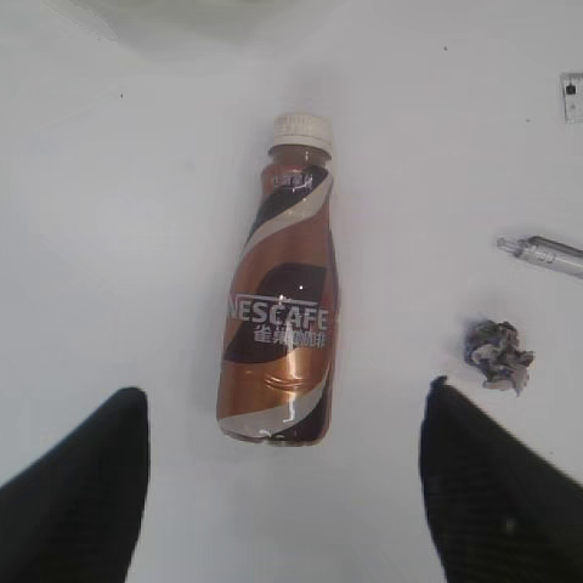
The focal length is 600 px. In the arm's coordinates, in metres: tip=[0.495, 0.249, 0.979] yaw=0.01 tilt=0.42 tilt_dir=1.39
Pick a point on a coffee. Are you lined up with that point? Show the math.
Coffee: at (283, 304)
Going straight down, the gripper lands at: (251, 354)
Gap right in the picture: about 0.015 m
Gap up in the picture: about 0.024 m
Picture right, in the arm's axes = (cos(yaw), sin(yaw)) = (cos(0.01), sin(0.01)) = (1.000, 0.010)
Picture up, in the arm's axes = (-sin(yaw), cos(yaw)) = (-0.010, 1.000)
Move = gap right * picture right + gap up * picture up = 0.015 * (1.000, 0.010) + 0.024 * (-0.010, 1.000) = (0.015, 0.024) m
Target = tip + move = (0.495, 0.249) + (0.015, 0.024) = (0.510, 0.273) m
Length of the move = sqrt(0.015^2 + 0.024^2) = 0.028 m
Lined up (within 0.02 m)? 0.028 >= 0.02, so no
